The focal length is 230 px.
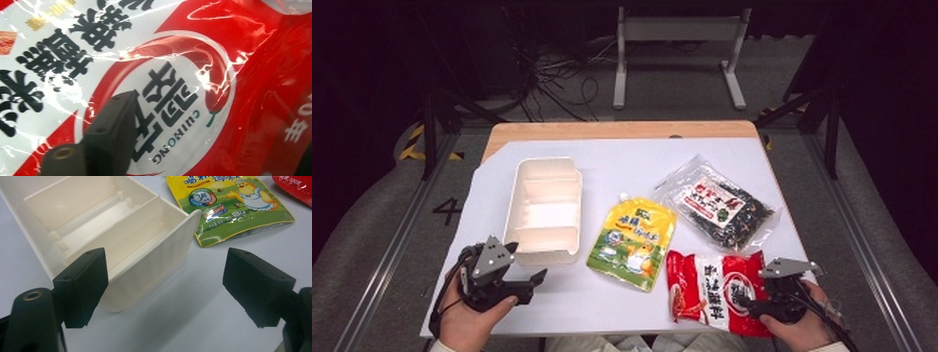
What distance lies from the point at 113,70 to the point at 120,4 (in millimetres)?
38

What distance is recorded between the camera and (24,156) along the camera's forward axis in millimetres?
99

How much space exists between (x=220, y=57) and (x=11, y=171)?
0.11 meters

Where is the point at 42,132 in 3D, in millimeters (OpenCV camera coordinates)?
(-50, 20, 104)

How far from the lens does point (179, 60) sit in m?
0.11

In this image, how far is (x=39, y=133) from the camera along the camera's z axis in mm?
104

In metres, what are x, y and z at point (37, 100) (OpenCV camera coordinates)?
(-0.054, 0.006, 0.107)

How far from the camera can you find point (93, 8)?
0.12 m

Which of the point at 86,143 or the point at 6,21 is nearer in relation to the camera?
the point at 86,143

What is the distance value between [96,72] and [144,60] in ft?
0.08

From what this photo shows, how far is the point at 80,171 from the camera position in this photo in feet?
0.19

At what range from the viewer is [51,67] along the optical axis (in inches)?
4.40

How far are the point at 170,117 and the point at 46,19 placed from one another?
78 mm

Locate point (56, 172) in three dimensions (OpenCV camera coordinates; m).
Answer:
(-0.025, 0.021, 0.059)

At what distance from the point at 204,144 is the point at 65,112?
66 mm

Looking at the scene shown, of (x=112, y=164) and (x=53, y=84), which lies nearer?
(x=112, y=164)

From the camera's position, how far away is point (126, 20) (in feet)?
0.41

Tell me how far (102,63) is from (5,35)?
0.148ft

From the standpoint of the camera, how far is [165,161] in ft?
0.33

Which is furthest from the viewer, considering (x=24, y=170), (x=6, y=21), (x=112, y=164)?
(x=6, y=21)

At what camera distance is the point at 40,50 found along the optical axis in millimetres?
113

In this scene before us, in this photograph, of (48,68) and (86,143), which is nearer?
(86,143)

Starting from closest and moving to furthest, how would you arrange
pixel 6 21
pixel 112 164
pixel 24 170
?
1. pixel 112 164
2. pixel 24 170
3. pixel 6 21
